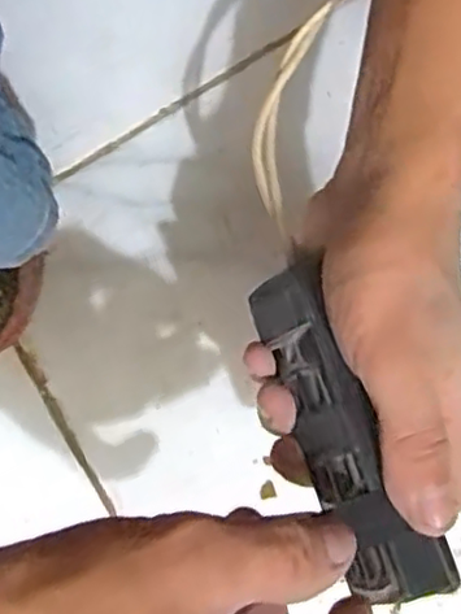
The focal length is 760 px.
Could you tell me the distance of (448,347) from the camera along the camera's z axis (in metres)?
0.271

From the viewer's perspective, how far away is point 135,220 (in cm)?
47.0

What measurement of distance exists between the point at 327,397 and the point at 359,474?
0.030m

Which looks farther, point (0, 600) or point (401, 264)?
point (401, 264)

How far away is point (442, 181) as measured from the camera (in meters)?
0.277

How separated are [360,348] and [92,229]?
0.810 feet

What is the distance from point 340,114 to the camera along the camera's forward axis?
1.540 ft

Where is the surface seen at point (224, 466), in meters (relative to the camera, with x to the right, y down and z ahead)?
(-0.003, 0.091, 0.448)

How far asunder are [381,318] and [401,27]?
0.113 metres

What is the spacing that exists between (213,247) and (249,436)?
0.113 m

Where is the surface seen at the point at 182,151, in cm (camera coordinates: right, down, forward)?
(-3.0, -9.7, 47.0)

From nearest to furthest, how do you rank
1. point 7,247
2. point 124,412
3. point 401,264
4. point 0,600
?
1. point 0,600
2. point 401,264
3. point 7,247
4. point 124,412

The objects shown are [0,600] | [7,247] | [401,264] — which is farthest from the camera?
[7,247]

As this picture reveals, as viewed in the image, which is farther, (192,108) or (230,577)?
(192,108)

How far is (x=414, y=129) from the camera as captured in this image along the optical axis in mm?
279

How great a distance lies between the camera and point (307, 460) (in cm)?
30.8

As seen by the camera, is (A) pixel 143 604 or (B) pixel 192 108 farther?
(B) pixel 192 108

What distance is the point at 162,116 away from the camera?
1.563ft

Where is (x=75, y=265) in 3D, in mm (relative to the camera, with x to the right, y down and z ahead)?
(-94, -26, 470)

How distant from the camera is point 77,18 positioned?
0.495m

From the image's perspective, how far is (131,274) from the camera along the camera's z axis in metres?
0.466

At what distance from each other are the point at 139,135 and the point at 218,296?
0.115 metres
